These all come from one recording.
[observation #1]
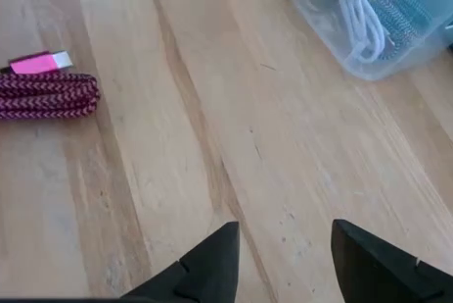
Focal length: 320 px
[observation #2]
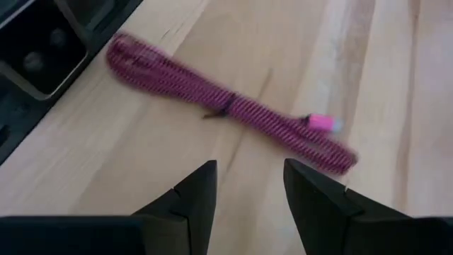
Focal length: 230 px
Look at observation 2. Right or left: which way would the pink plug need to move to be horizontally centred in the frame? Left
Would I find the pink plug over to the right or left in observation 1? Left
